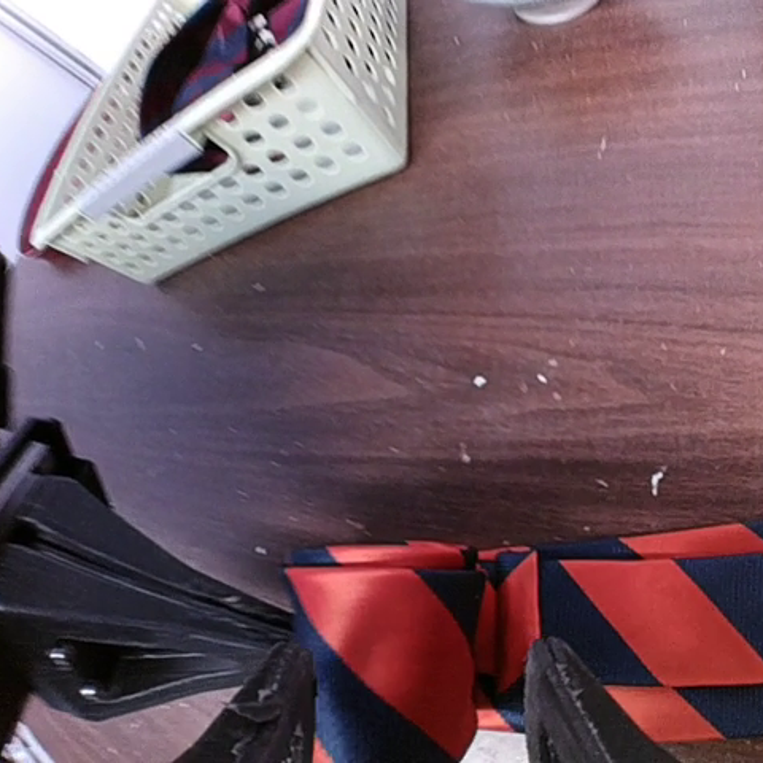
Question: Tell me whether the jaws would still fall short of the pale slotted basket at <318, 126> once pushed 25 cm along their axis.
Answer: no

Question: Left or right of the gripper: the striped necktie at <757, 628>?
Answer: right

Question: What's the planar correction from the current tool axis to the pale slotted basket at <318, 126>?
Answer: left: 3.8 cm, up: 10.1 cm

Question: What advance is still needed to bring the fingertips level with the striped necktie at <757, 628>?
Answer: 0.9 cm

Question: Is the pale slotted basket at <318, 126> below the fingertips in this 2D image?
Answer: no

